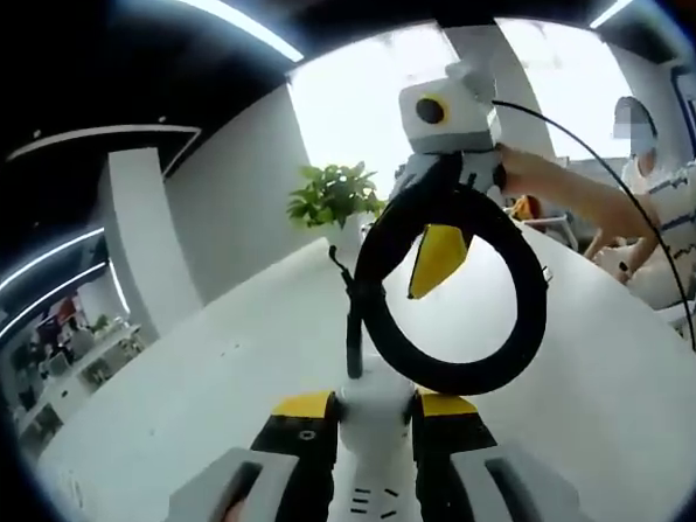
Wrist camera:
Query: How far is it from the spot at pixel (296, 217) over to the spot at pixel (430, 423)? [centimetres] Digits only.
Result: 100
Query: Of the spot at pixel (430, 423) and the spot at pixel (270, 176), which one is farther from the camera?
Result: spot at pixel (270, 176)
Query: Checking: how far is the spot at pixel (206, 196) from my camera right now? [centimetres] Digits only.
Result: 260
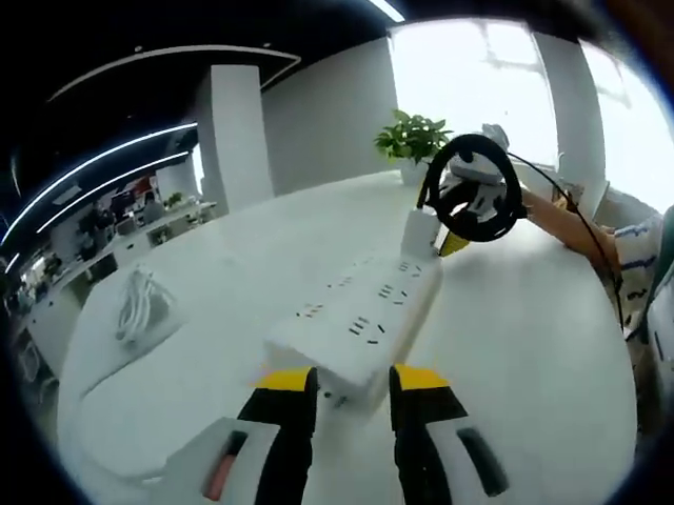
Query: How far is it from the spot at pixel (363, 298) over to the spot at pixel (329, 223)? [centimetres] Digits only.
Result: 33
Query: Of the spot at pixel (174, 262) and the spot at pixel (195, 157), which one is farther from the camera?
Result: spot at pixel (195, 157)
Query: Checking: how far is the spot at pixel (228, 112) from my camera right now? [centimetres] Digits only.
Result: 193
